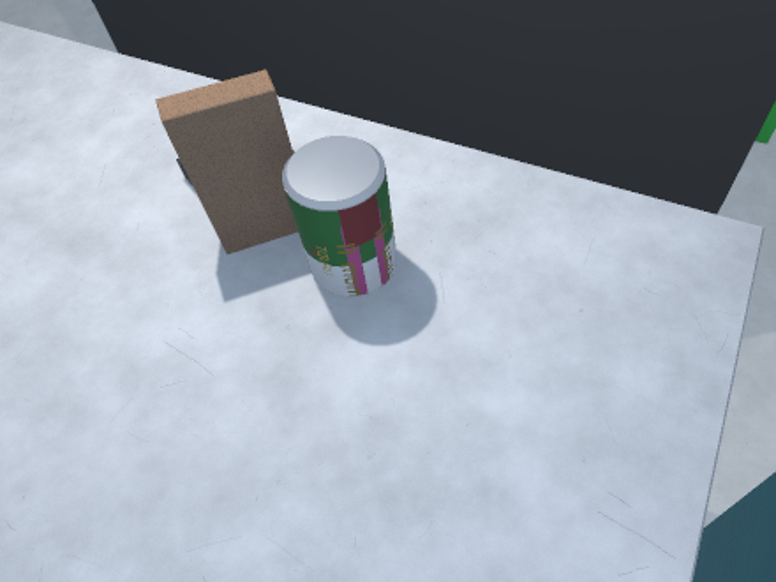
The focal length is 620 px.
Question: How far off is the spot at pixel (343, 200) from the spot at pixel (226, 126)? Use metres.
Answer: 0.106

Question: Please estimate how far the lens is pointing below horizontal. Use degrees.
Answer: 53

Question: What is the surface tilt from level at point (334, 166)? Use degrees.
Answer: 0

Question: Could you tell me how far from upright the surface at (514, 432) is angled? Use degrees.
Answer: 90

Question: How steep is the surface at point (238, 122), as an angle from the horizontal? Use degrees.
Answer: 90

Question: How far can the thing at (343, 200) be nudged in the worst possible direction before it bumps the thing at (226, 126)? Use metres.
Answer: 0.021

